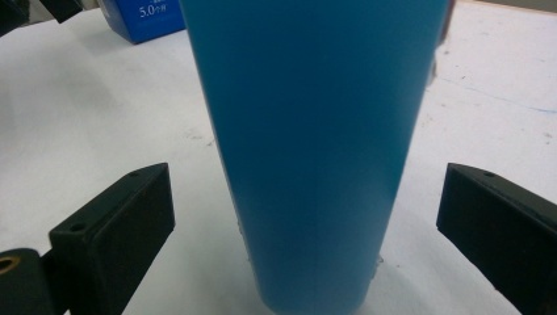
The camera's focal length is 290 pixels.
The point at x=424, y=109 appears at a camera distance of 20 centimetres.
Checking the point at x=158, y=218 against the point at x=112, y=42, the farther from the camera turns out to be the point at x=112, y=42.
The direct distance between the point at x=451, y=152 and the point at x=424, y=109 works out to 4 centimetres.
